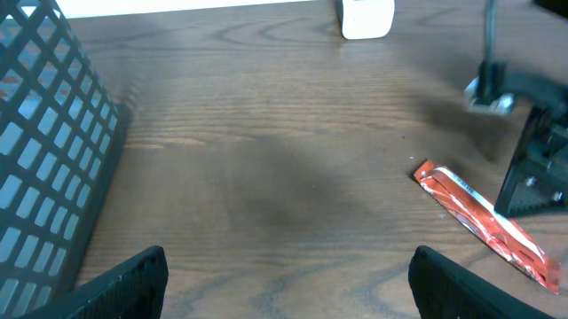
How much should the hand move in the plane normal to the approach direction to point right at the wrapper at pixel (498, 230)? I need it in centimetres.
24.5 cm to the right, then 14.7 cm down

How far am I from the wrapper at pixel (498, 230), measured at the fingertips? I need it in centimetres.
34.2 cm

